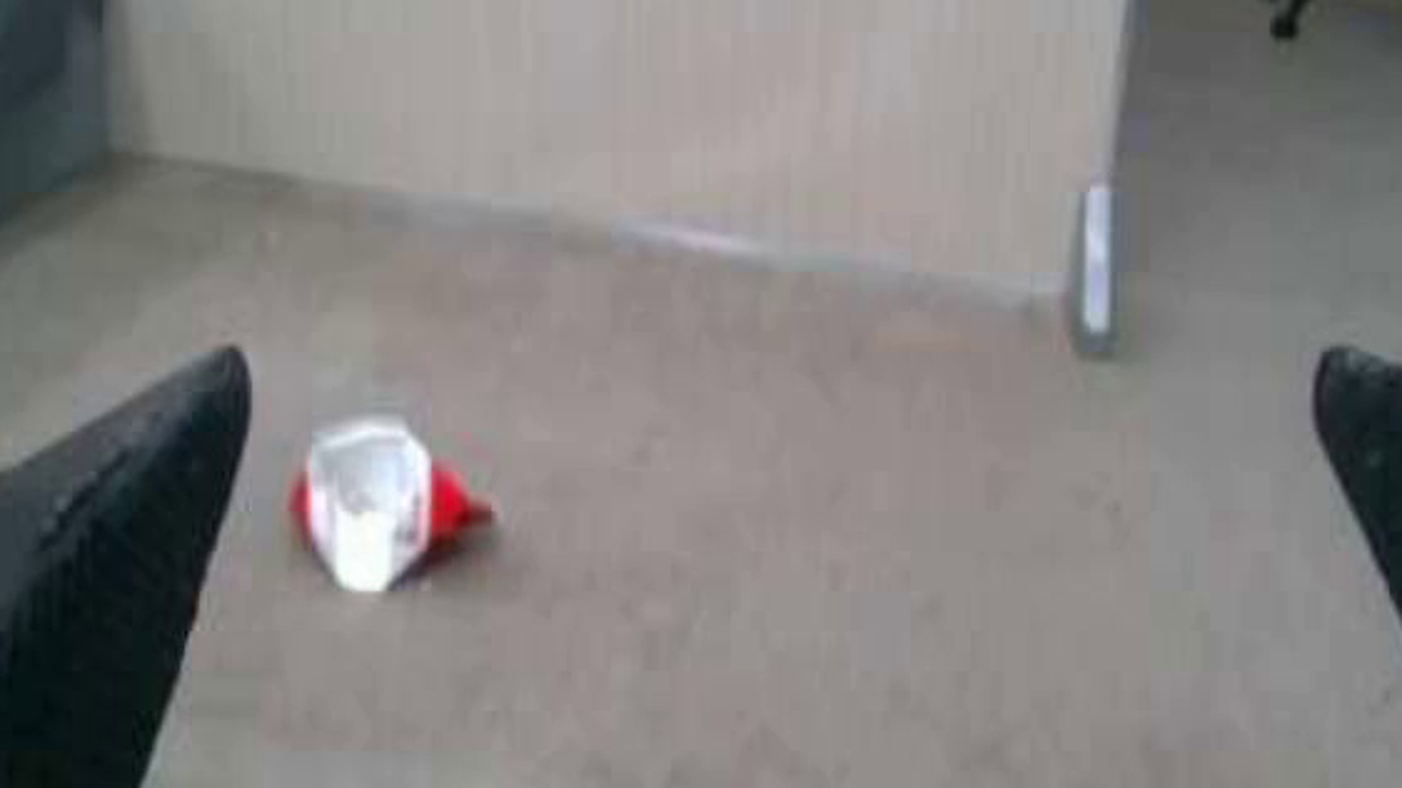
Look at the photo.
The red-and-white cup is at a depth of 0.849 metres.
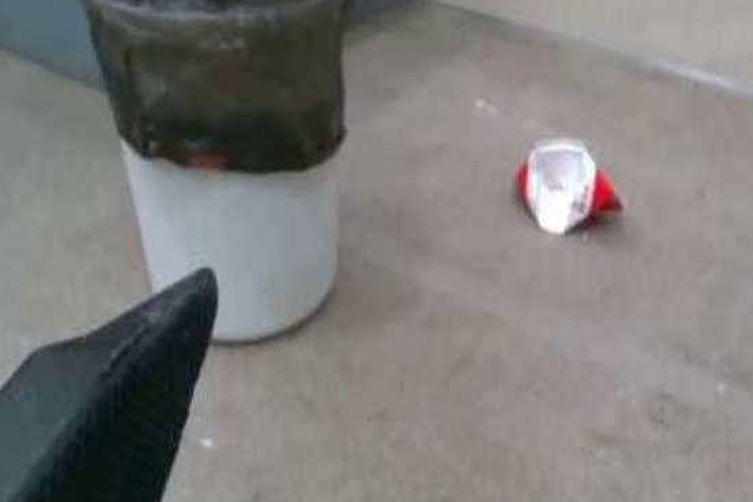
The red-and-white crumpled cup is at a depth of 0.865 metres.
